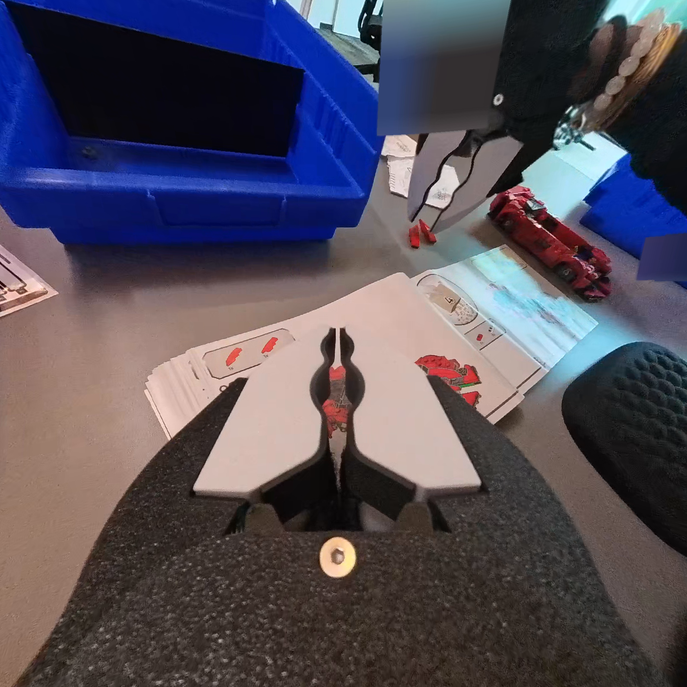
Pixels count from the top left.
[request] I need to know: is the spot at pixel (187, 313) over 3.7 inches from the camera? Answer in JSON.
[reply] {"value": true}
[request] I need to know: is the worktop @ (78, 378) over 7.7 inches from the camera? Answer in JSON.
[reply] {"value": false}
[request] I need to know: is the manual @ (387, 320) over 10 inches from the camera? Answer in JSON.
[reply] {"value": false}
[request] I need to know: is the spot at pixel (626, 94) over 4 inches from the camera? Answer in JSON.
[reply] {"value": true}
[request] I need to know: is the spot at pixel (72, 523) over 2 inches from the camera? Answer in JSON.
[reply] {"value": true}
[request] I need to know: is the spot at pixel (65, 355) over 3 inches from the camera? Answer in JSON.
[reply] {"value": true}
